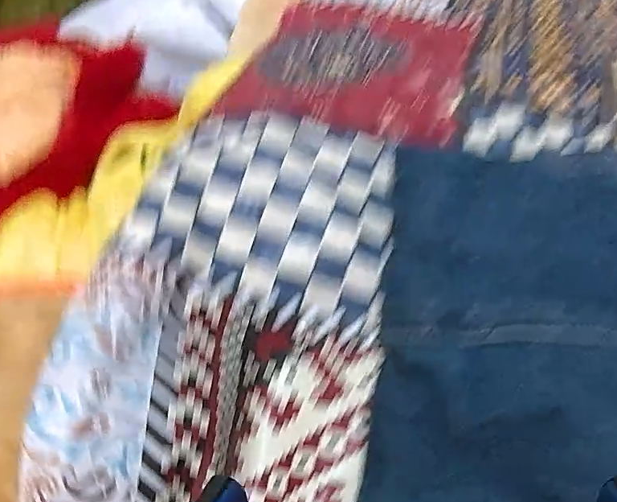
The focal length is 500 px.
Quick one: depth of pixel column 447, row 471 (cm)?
14.5cm
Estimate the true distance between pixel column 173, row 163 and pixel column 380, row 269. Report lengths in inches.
4.6in
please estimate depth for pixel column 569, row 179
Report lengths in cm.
21.3cm
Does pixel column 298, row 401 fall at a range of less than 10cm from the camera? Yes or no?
No
